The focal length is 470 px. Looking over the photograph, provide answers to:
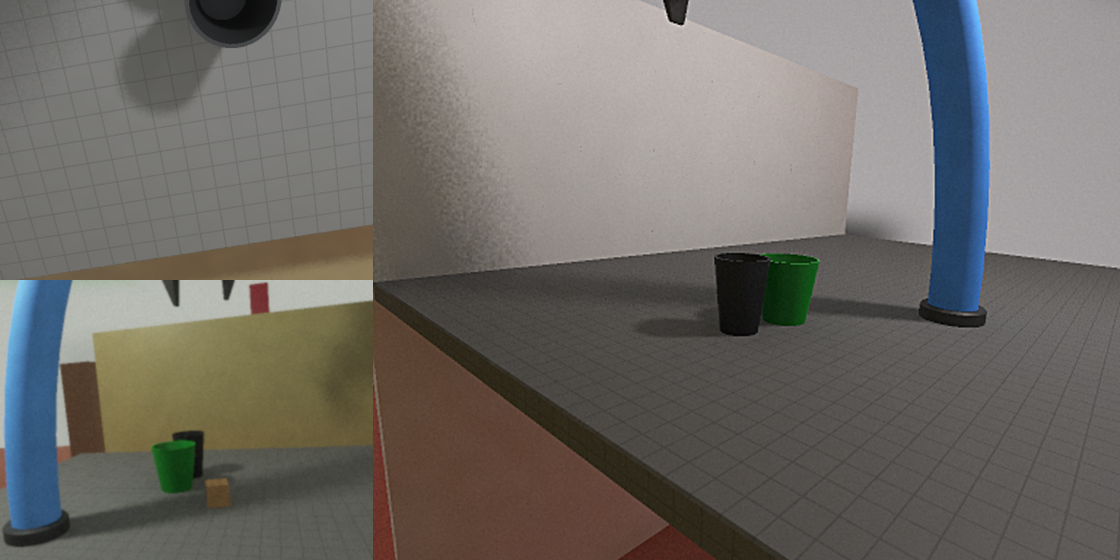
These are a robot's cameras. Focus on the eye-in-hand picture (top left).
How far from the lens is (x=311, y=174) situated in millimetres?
464

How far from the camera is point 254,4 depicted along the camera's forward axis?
37.8cm

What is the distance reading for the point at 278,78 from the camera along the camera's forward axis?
0.43 meters

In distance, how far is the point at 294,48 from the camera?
0.42 meters

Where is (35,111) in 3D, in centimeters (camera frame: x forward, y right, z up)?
(44.0, -14.3, 2.7)

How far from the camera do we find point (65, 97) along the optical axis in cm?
43.6

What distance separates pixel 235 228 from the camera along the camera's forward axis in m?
0.48

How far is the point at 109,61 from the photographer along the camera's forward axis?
16.76 inches

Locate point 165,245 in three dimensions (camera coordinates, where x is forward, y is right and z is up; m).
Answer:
(0.488, -0.022, -0.110)

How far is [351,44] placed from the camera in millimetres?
422

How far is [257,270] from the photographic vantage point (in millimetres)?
738

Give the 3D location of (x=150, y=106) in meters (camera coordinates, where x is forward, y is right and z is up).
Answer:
(0.440, -0.034, 0.032)
